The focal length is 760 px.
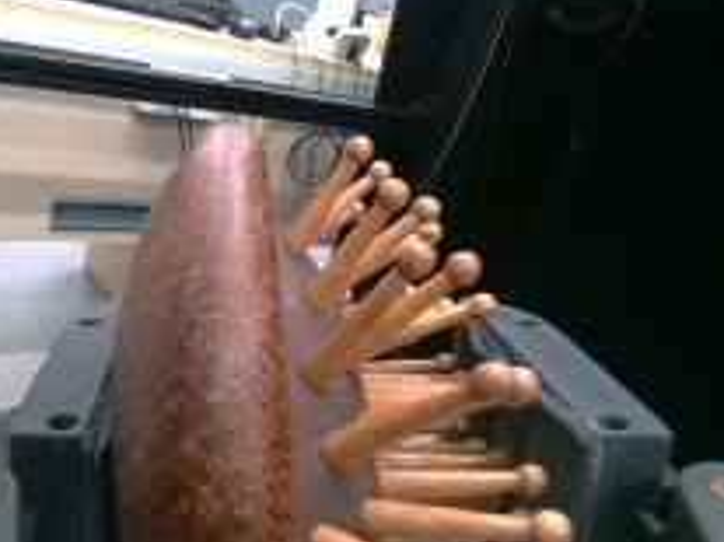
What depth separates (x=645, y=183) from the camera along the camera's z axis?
53.31 inches

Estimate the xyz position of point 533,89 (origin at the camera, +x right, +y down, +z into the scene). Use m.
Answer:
(0.284, -0.311, 1.403)

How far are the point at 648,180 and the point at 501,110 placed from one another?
26.2cm

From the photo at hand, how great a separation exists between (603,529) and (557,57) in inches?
55.48

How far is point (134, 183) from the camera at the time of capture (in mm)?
1400

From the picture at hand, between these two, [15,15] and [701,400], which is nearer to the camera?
[15,15]

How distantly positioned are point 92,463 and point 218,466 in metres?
0.021

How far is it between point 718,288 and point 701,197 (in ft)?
0.467

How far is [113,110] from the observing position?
1.297 meters

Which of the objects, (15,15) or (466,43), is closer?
(15,15)

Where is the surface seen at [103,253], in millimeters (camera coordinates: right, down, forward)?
(-678, -48, 1913)

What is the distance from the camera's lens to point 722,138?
1.260 metres

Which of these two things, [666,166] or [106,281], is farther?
[106,281]

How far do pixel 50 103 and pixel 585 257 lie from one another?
0.963 metres

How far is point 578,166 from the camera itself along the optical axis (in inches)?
56.85

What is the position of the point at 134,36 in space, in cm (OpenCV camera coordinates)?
(-38.5, -39.7, 125.9)

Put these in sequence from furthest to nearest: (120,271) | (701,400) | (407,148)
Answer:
(120,271), (407,148), (701,400)

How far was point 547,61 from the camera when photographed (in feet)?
4.576

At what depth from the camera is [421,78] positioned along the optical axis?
135.5 cm

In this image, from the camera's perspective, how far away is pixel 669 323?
131.9cm

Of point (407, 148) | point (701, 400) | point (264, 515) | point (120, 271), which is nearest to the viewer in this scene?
point (264, 515)

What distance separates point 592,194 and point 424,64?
1.217ft

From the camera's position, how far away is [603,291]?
4.612 ft
